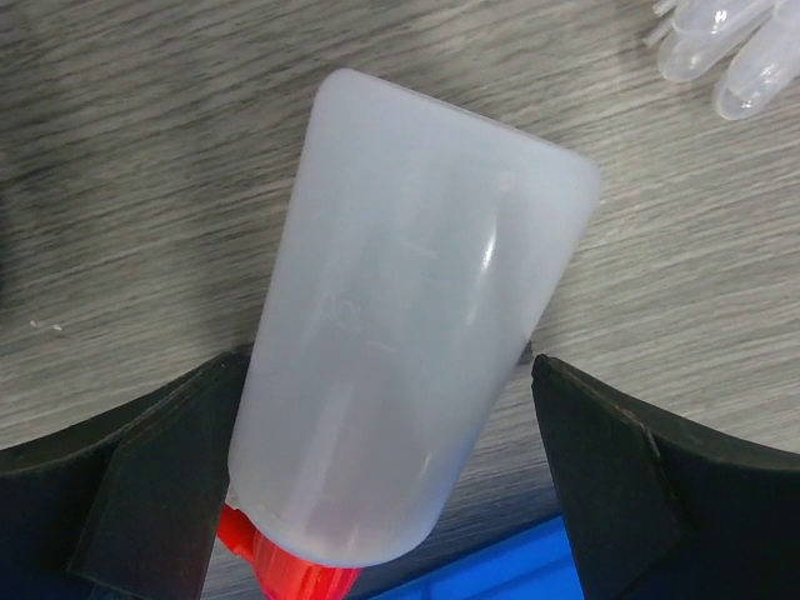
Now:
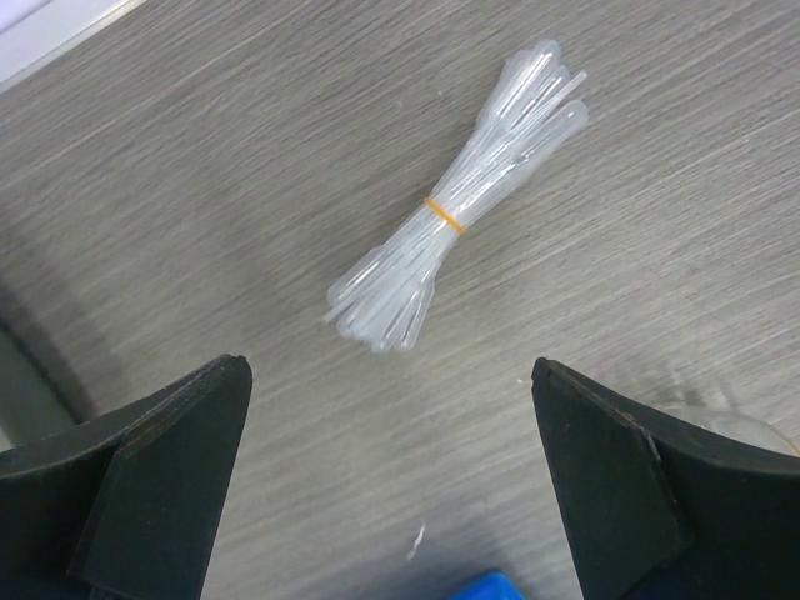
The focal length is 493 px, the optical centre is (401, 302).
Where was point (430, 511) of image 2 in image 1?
hidden
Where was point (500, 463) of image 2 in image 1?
[761, 353]
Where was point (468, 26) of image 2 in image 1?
out of view
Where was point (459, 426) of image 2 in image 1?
[729, 286]
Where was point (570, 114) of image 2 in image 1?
out of view
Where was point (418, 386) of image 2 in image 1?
[696, 202]
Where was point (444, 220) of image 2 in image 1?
out of view
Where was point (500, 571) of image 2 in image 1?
hidden
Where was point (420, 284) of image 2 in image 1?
out of view
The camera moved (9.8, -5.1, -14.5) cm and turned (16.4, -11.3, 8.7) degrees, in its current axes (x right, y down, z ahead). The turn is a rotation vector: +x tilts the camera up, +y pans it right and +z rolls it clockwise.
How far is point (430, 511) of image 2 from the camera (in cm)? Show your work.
In image 1: hidden, so can't triangulate
Depth by eye ≈ 27.9 cm
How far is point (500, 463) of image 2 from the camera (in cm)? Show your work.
In image 1: (761, 353)
Lens distortion: small
Corrected for the turn = (761, 353) rotated by (-16.4, 11.3, -8.7) degrees = (988, 449)
Shift in x = 988 - 500 = 488 px
Pixels from centre = 988 - 401 = 587 px
Depth = (focal length · move right - pixels from centre · move ahead) / shift = (493 · 9.8 - 587 · (-14.5)) / 488 = (4831.4 - (-8511.5)) / 488 = 13342.9 / 488 = 27.3 cm
